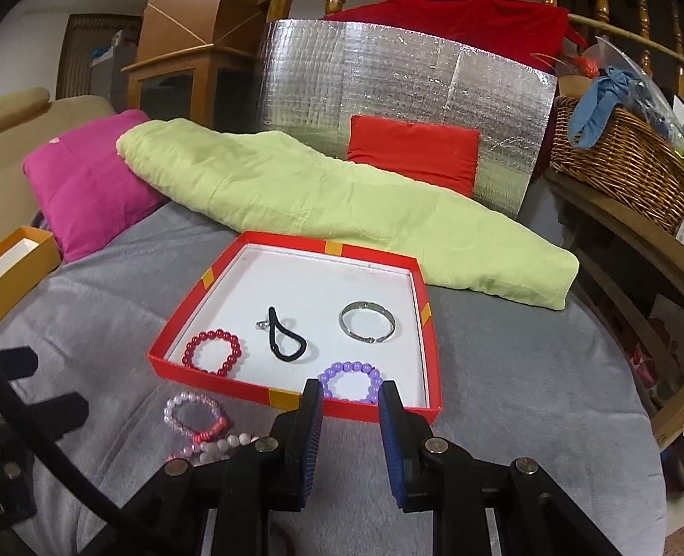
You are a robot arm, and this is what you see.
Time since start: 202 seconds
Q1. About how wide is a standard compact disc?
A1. About 12 centimetres

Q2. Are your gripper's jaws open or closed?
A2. Open

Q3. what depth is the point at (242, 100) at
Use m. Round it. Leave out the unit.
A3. 0.94

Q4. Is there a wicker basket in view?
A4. Yes, there is a wicker basket on the right.

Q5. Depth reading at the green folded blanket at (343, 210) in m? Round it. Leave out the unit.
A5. 0.46

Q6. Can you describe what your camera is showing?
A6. A shallow red-edged box holding several bracelets sits on a grey cloth surface, with more bead bracelets in front of it and cushions and a long light green bundle behind.

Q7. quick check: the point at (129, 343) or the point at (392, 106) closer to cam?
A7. point at (129, 343)

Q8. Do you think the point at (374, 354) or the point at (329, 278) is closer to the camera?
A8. point at (374, 354)

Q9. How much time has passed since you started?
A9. 202 seconds have passed since I started.

